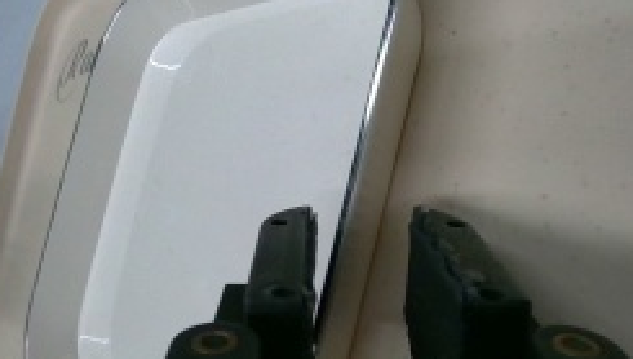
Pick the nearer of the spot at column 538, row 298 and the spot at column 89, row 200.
Looking at the spot at column 538, row 298 and the spot at column 89, row 200, the camera sits closer to the spot at column 538, row 298.
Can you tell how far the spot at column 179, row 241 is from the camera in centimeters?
From the lens, the spot at column 179, row 241 is about 18.2 centimetres away.
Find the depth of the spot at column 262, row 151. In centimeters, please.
The camera's distance to the spot at column 262, row 151 comes out to 16.2 centimetres.
